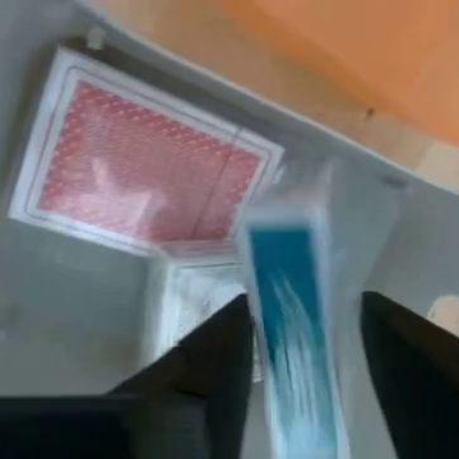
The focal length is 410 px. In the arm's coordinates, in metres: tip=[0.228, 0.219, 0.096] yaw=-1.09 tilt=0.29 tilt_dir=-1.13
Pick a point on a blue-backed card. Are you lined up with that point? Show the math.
Blue-backed card: pixel (296, 337)
Spot straight below the gripper: (305, 305)
Error right in the image ≈ -0.008 m
Error up in the image ≈ 0.001 m
Image right, in the arm's axes = (cos(yaw), sin(yaw)) = (cos(-1.09), sin(-1.09)) = (0.462, -0.887)
Image up, in the arm's axes = (-sin(yaw), cos(yaw)) = (0.887, 0.462)
Move = error right × image right + error up × image up = -0.008 × (0.462, -0.887) + 0.001 × (0.887, 0.462) = (-0.003, 0.008) m
Target = tip + move = (0.228, 0.219) + (-0.003, 0.008) = (0.225, 0.227) m
Length of the move = √((-0.003)² + 0.008²) = 0.009 m
Lined up (within 0.02 m)? 0.009 < 0.02, so yes
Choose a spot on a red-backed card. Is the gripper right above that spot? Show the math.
Red-backed card: pixel (143, 167)
Spot straight below the gripper: (305, 305)
Error right in the image ≈ -0.038 m
Error up in the image ≈ 0.025 m
Image right, in the arm's axes = (cos(yaw), sin(yaw)) = (cos(-1.09), sin(-1.09)) = (0.462, -0.887)
Image up, in the arm's axes = (-sin(yaw), cos(yaw)) = (0.887, 0.462)
Move = error right × image right + error up × image up = -0.038 × (0.462, -0.887) + 0.025 × (0.887, 0.462) = (0.005, 0.045) m
Target = tip + move = (0.228, 0.219) + (0.005, 0.045) = (0.233, 0.264) m
Length of the move = √(0.005² + 0.045²) = 0.045 m
Lined up (within 0.02 m)? 0.045 ≥ 0.02, so no
